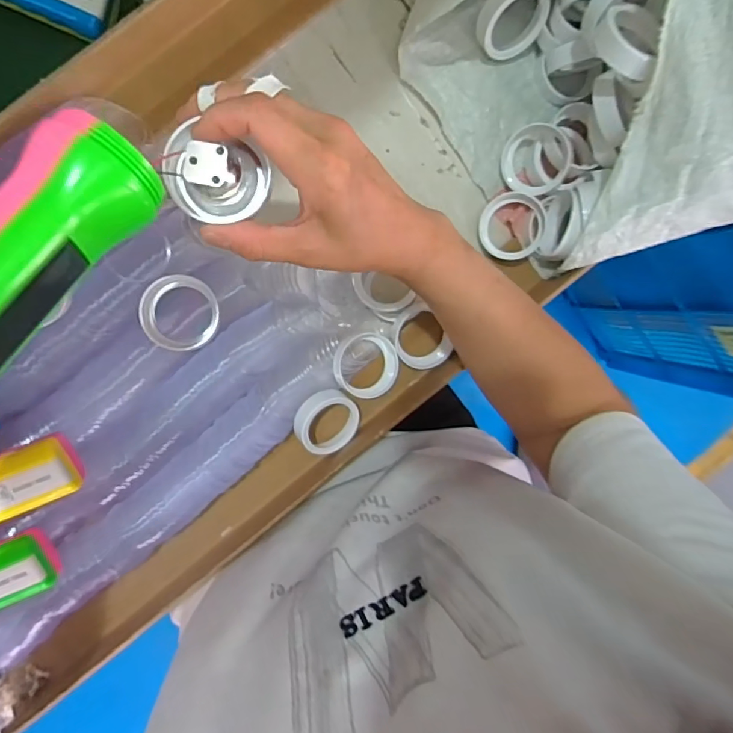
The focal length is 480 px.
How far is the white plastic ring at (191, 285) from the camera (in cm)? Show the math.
Edge pixels: (137, 313), (220, 313)
Actual span ≈ 6.1 cm
Span in the image = 220 − 137 = 83 px
Distance from the camera = focal length × actual span ÷ span in the image = 480 × 6.1 ÷ 83 = 35.3 cm
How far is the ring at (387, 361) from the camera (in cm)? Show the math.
Edge pixels: (365, 332), (365, 399)
Actual span ≈ 5.7 cm
Span in the image = 399 − 332 = 67 px
Distance from the camera = focal length × actual span ÷ span in the image = 480 × 5.7 ÷ 67 = 40.8 cm
